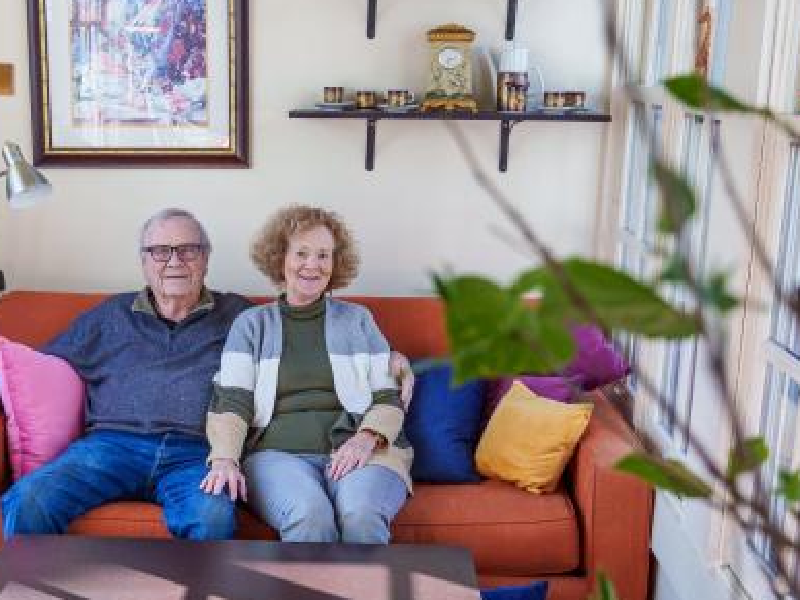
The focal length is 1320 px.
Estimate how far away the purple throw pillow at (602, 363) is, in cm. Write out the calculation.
Endpoints: (586, 323), (586, 394)
Physical size: about 19.4 cm
Size in the image = 394 - 323 = 71 px
Depth = focal length * physical size / size in the image = 1320 * 19.4 / 71 = 360.7 cm
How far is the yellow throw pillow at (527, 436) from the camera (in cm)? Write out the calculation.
Endpoints: (524, 382), (491, 480)
Physical size: about 26.3 cm
Size in the image = sqrt((524 - 491)^2 + (480 - 382)^2) = 103 px
Depth = focal length * physical size / size in the image = 1320 * 26.3 / 103 = 337.0 cm
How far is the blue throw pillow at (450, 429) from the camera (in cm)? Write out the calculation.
Endpoints: (447, 359), (436, 484)
Physical size: about 33.7 cm
Size in the image = sqrt((447 - 436)^2 + (484 - 359)^2) = 125 px
Depth = focal length * physical size / size in the image = 1320 * 33.7 / 125 = 355.9 cm
